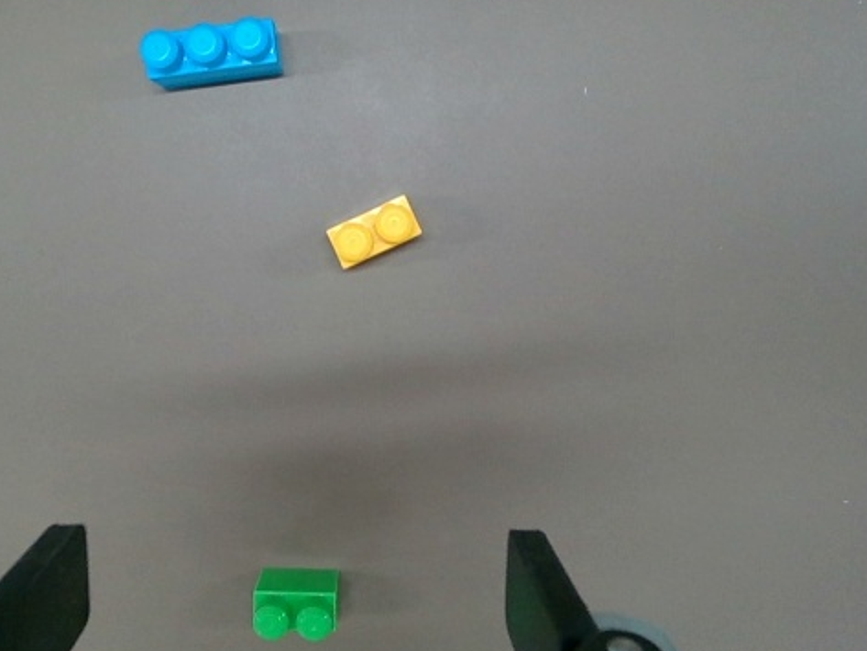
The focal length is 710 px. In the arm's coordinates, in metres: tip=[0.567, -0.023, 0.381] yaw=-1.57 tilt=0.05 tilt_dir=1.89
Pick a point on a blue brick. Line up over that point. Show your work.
Blue brick: at (204, 54)
Where the gripper would land: (356, 302)
Offset right in the picture ≈ -0.101 m
Offset up in the picture ≈ 0.182 m
Picture right, in the arm's axes = (cos(yaw), sin(yaw)) = (cos(-1.57), sin(-1.57)) = (0.001, -1.000)
Picture up, in the arm's axes = (-sin(yaw), cos(yaw)) = (1.000, 0.001)
Move = offset right × picture right + offset up × picture up = -0.101 × (0.001, -1.000) + 0.182 × (1.000, 0.001) = (0.182, 0.101) m
Goal = tip + move = (0.567, -0.023) + (0.182, 0.101) = (0.749, 0.078) m
Length of the move = √(0.182² + 0.101²) = 0.208 m
Lined up before the move (within 0.02 m)? 0.208 ≥ 0.02, so no
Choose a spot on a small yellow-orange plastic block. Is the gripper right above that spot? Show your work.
Small yellow-orange plastic block: at (371, 233)
Where the gripper would land: (356, 302)
Offset right in the picture ≈ 0.012 m
Offset up in the picture ≈ 0.055 m
Picture right, in the arm's axes = (cos(yaw), sin(yaw)) = (cos(-1.57), sin(-1.57)) = (0.001, -1.000)
Picture up, in the arm's axes = (-sin(yaw), cos(yaw)) = (1.000, 0.001)
Move = offset right × picture right + offset up × picture up = 0.012 × (0.001, -1.000) + 0.055 × (1.000, 0.001) = (0.055, -0.012) m
Goal = tip + move = (0.567, -0.023) + (0.055, -0.012) = (0.622, -0.035) m
Length of the move = √(0.055² + (-0.012)²) = 0.056 m
Lined up (within 0.02 m)? 0.056 ≥ 0.02, so no
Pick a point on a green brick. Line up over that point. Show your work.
Green brick: at (294, 596)
Where the gripper would land: (356, 302)
Offset right in the picture ≈ -0.049 m
Offset up in the picture ≈ -0.214 m
Picture right, in the arm's axes = (cos(yaw), sin(yaw)) = (cos(-1.57), sin(-1.57)) = (0.001, -1.000)
Picture up, in the arm's axes = (-sin(yaw), cos(yaw)) = (1.000, 0.001)
Move = offset right × picture right + offset up × picture up = -0.049 × (0.001, -1.000) + (-0.214) × (1.000, 0.001) = (-0.214, 0.049) m
Goal = tip + move = (0.567, -0.023) + (-0.214, 0.049) = (0.353, 0.026) m
Length of the move = √((-0.214)² + 0.049²) = 0.220 m
Lined up before the move (within 0.02 m)? 0.220 ≥ 0.02, so no
